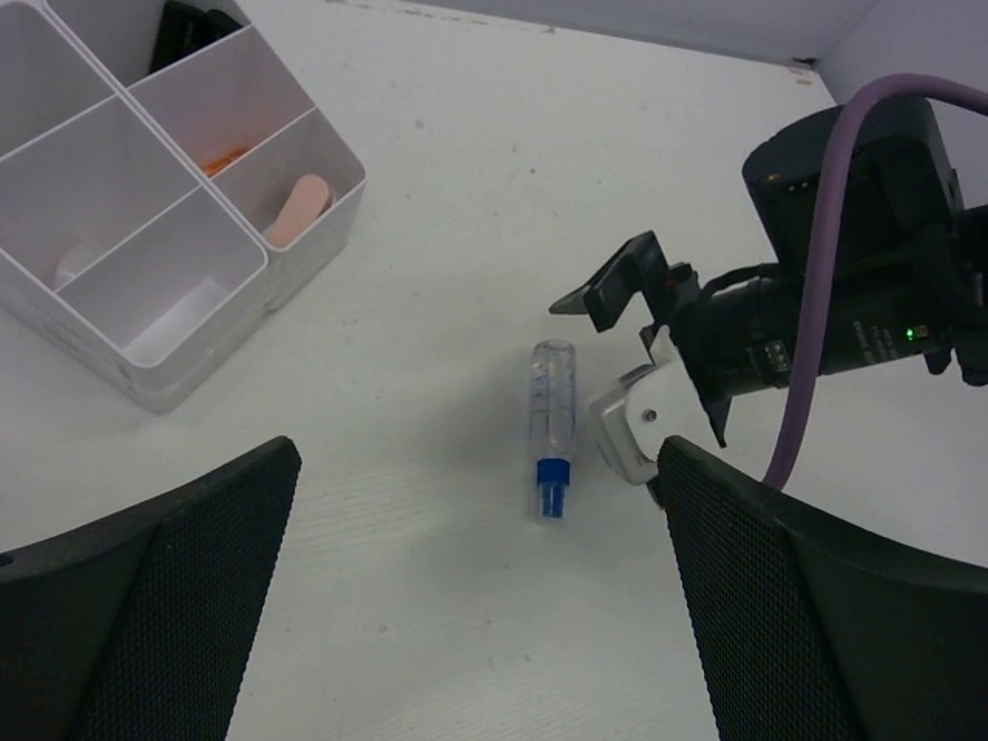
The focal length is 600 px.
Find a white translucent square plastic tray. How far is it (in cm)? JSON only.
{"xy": [108, 142], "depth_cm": 30.7}
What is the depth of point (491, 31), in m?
0.615
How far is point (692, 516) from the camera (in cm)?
12.5
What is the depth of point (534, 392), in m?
0.442
